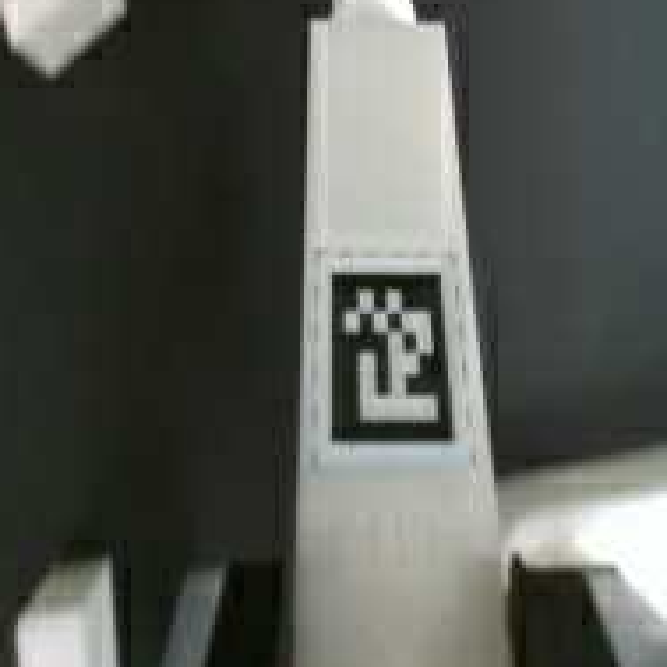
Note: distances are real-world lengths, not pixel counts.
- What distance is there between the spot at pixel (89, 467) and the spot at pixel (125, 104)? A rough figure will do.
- around 76 millimetres
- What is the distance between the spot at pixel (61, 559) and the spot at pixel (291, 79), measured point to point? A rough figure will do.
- around 131 millimetres
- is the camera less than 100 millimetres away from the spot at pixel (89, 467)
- no
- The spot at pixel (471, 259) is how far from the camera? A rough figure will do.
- around 218 millimetres
